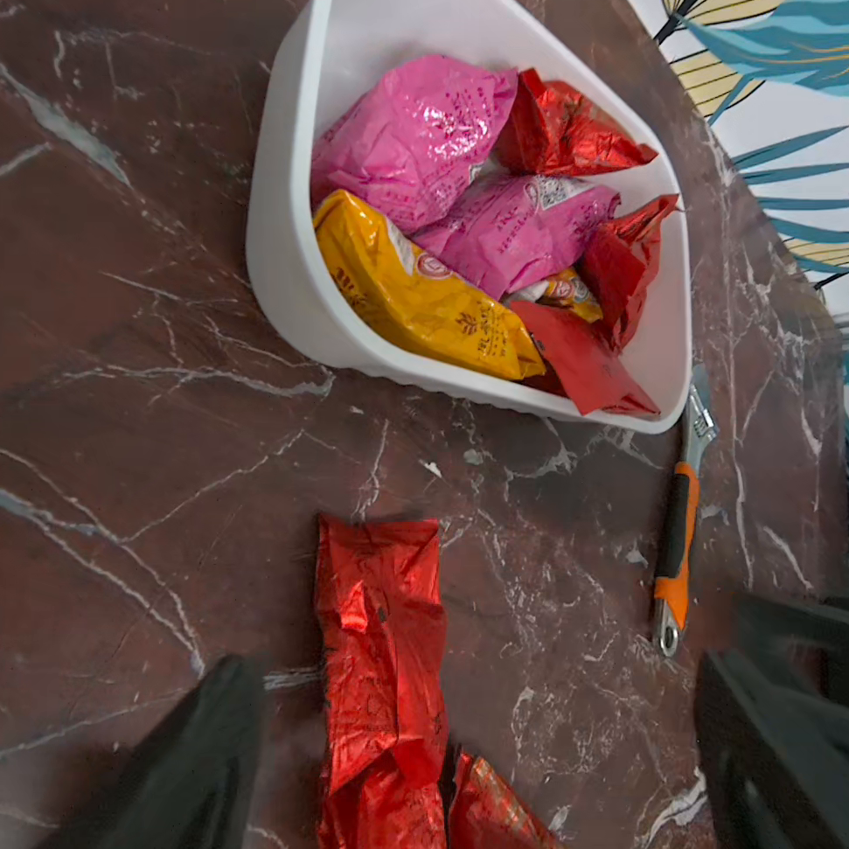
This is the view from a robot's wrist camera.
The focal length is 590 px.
fingertips to the pink bag @ (406, 148) along approach axis = 161 mm
Euclidean distance to the red tea bag @ (598, 385) from fingertips = 151 mm
lateral and vertical gripper move to the pink bag @ (406, 148) = Left 26 mm, up 51 mm
